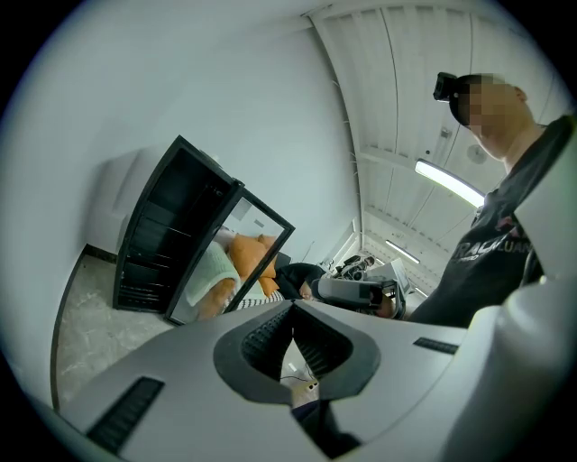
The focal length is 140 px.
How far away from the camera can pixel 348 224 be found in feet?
11.832

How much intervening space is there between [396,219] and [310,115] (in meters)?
3.303

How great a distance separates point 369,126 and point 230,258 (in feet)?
8.460

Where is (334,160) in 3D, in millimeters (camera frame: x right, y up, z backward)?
(726, 1166, -1979)

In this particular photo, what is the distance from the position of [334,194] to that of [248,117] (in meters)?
1.912

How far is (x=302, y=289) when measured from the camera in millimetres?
1433

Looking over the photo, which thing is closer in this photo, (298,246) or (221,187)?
(221,187)

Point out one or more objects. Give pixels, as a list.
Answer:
- fridge (162, 234)

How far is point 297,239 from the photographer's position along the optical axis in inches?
89.54

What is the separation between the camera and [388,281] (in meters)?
0.191

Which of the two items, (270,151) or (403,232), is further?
(403,232)

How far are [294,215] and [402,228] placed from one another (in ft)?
9.993

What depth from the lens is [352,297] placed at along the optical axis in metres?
0.169

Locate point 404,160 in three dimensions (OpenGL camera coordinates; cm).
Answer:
(177.1, 112.2, -158.8)

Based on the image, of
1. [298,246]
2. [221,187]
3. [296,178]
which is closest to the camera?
[221,187]

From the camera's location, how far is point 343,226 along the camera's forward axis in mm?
3393

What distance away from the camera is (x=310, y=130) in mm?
1411

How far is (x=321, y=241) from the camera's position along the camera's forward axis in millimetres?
2926
